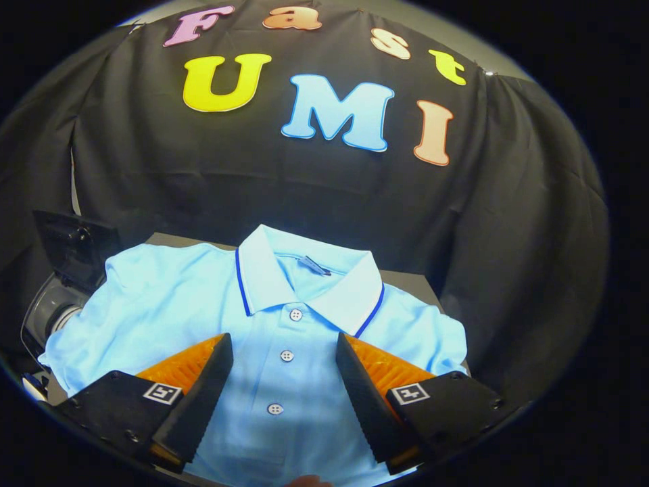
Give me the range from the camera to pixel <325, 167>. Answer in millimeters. Depth: 722 mm.
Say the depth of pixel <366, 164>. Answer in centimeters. Its depth is about 72.3 cm.
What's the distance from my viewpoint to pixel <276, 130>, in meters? Somewhere near 0.633 m.
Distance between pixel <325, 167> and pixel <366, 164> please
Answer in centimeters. Approximately 14.7 cm.
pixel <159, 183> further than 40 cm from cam yes
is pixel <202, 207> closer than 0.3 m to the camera no
